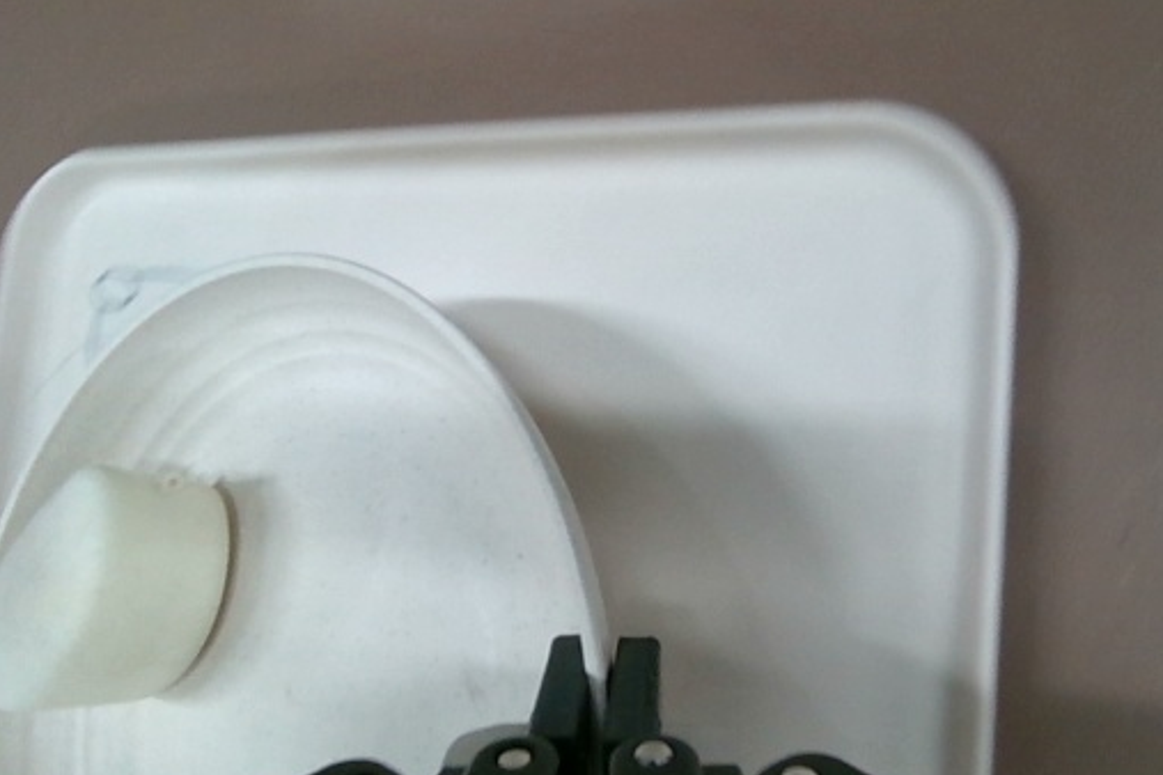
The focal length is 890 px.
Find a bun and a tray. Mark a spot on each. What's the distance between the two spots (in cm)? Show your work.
Bun: pixel (102, 583), depth ≈ 19.2 cm
Tray: pixel (843, 317), depth ≈ 19.4 cm
Difference across the image ≈ 17.2 cm
Depth difference = 19.4 − 19.2 = 0.2 cm
Total distance = √(difference across the image² + depth difference²) = √(17.2² + 0.2²) = 17.2 cm
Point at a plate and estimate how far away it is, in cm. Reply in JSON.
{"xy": [361, 473], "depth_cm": 20.3}
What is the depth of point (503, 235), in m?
0.230
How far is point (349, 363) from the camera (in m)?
0.205
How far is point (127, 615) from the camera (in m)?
0.196
